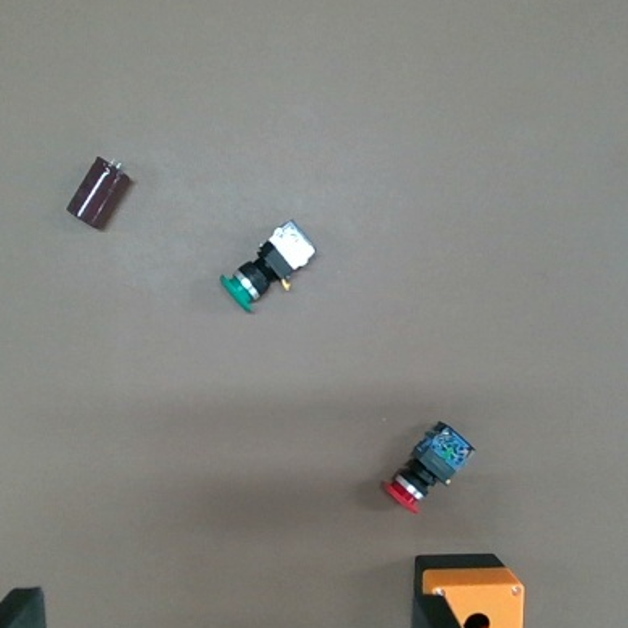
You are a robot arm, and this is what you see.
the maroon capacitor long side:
0.055 meters
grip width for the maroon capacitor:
0.031 meters
